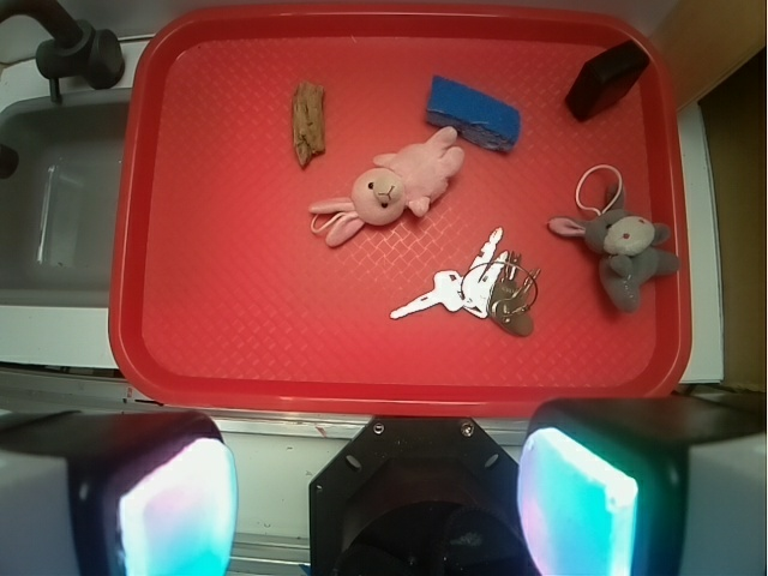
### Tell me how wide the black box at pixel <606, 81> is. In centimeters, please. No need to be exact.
Around 6cm, I'd say.

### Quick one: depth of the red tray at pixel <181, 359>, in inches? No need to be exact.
Roughly 11in.

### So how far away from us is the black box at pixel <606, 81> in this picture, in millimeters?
Estimated at 246mm.

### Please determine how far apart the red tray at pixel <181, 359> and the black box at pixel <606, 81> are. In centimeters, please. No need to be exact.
I'd say 35cm.

